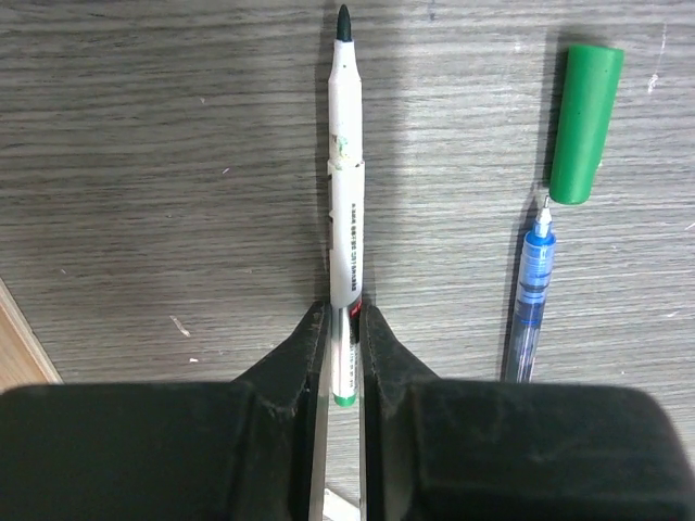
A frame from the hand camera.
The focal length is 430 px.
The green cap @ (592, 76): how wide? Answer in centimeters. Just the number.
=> 1.2
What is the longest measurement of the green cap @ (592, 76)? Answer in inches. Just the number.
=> 1.6
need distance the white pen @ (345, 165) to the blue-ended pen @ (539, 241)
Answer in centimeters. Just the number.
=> 6.4
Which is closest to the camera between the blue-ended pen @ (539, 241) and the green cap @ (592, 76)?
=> green cap
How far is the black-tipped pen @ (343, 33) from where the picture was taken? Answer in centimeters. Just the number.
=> 9.7
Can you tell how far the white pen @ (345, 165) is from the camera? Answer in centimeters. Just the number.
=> 11.3
